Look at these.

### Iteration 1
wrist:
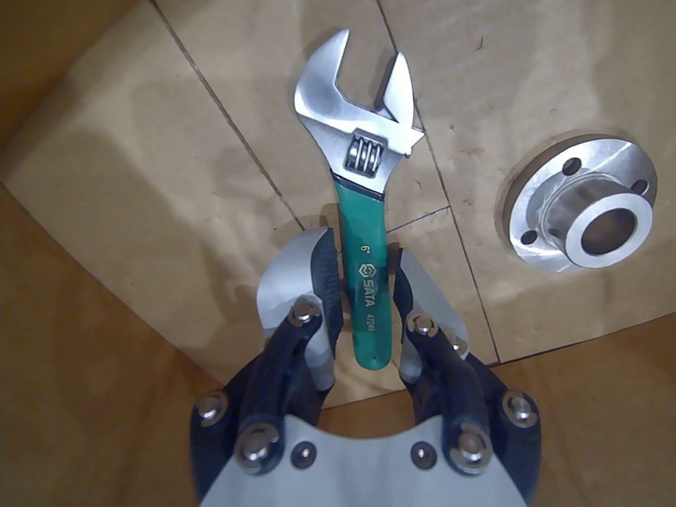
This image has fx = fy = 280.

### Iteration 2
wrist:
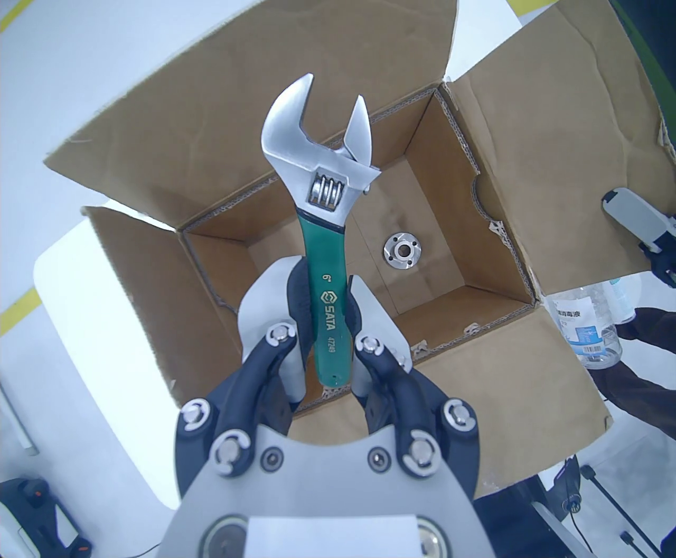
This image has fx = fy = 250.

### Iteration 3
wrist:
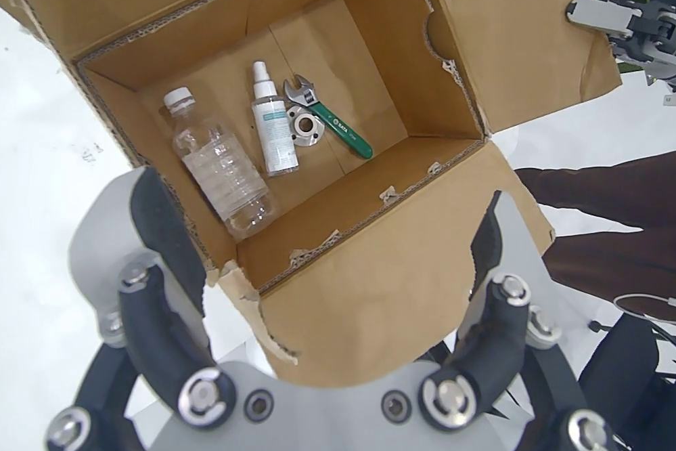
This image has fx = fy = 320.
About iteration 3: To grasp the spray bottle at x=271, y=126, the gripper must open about 3.8 centimetres.
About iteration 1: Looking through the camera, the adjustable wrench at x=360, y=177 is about 10.8 centimetres away.
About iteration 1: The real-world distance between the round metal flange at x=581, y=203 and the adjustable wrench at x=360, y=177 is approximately 7.9 centimetres.
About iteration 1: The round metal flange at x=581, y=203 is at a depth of 9.4 centimetres.
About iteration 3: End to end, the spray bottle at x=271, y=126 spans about 13.4 centimetres.
